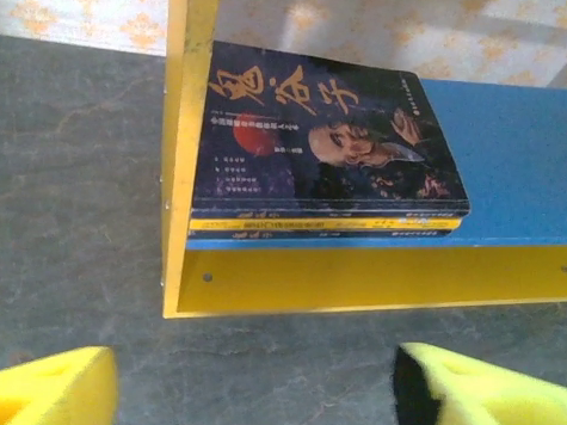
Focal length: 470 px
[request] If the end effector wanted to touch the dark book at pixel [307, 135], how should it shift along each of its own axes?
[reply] 4.2 centimeters right, 4.2 centimeters down, 27.1 centimeters forward.
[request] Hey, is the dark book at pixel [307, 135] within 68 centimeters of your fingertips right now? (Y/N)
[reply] Y.
